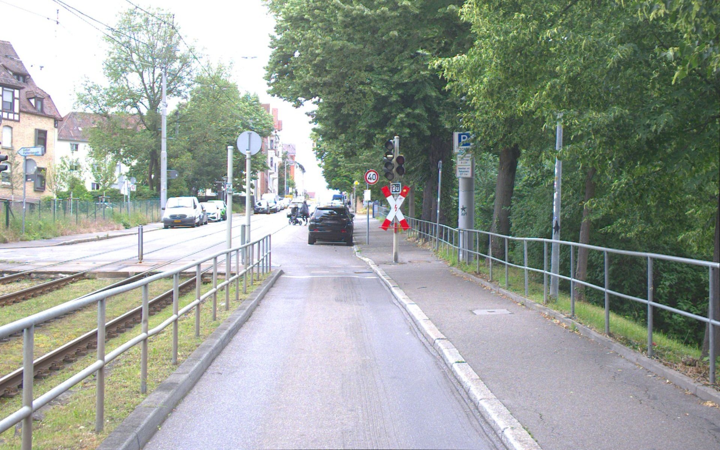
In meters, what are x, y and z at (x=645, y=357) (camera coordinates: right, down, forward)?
(2.77, 1.31, 12.34)

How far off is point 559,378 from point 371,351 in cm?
322

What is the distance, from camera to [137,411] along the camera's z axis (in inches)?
373

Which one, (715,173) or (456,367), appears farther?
(715,173)

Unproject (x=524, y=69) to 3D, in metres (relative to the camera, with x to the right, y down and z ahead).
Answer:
(1.81, -1.63, 13.97)

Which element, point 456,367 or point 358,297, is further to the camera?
point 358,297

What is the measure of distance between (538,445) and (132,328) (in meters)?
13.6

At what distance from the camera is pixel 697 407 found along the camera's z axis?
986 centimetres

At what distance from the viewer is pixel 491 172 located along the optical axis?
39071 mm

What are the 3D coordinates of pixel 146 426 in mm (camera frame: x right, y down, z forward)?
(-1377, 1336, 8376)

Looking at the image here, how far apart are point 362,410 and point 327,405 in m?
0.36

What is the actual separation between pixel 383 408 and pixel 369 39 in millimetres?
16797

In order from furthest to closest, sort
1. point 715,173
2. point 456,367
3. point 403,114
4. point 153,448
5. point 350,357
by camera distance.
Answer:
1. point 403,114
2. point 715,173
3. point 350,357
4. point 456,367
5. point 153,448

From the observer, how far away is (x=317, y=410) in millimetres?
10112

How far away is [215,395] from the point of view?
10872mm

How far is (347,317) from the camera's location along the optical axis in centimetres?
1861

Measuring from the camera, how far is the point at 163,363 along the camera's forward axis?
41.4 ft

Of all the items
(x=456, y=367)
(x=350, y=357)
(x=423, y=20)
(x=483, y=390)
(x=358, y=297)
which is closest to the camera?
(x=483, y=390)

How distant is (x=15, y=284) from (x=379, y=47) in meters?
10.0

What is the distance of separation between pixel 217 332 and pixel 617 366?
496 cm

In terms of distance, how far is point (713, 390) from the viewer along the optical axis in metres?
10.1

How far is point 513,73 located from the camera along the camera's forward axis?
13.8 m
